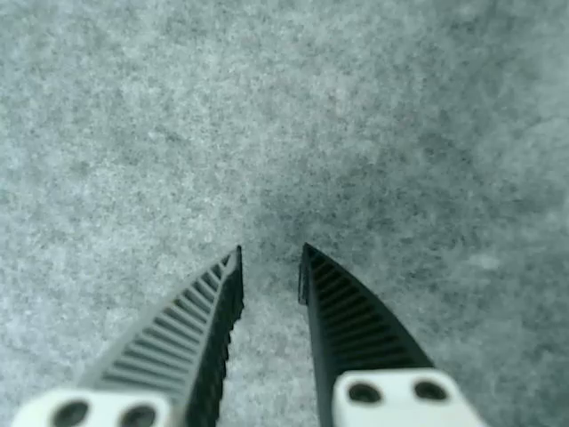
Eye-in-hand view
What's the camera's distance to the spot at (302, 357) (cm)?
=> about 16.0cm
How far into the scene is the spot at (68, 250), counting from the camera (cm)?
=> about 16.1cm
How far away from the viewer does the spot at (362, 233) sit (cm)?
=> about 14.9cm
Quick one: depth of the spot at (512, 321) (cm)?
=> about 15.0cm
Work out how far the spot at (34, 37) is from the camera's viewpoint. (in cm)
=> about 15.1cm
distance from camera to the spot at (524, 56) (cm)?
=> about 13.5cm
